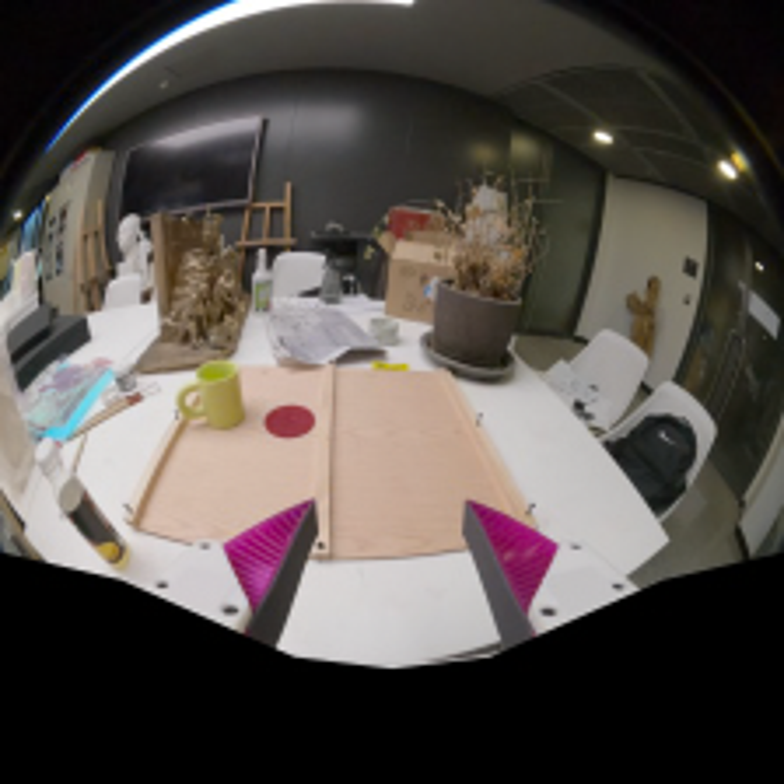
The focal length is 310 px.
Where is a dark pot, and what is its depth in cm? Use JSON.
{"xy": [474, 330], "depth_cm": 69.7}
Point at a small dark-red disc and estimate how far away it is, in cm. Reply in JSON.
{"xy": [292, 421], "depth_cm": 51.2}
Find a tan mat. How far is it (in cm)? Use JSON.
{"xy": [334, 456], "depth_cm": 45.9}
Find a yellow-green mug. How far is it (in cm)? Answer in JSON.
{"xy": [215, 397], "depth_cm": 43.1}
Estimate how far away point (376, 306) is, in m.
1.17
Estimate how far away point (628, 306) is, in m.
2.69
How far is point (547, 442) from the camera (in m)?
0.56
